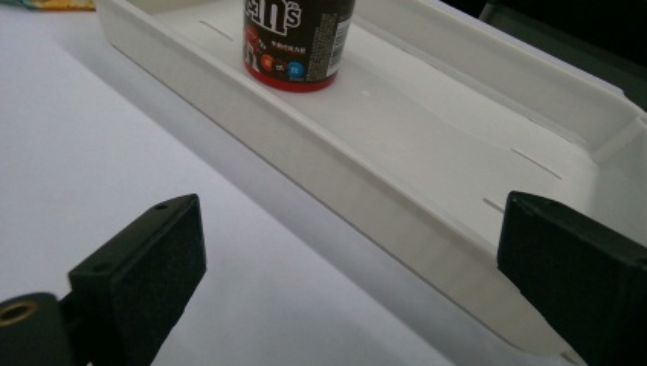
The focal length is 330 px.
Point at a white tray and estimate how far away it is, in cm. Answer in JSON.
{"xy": [344, 183], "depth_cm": 14.1}
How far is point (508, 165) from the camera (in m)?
0.211
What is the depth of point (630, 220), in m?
0.163
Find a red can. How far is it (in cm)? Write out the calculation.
Location: (296, 37)
Edge pixels: (244, 46), (344, 46)
Apparent span = 344 - 244 = 100 px
Actual span ≈ 6.0 cm
Depth = focal length * actual span / apparent span = 330 * 6.0 / 100 = 19.8 cm
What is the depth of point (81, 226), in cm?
13.0
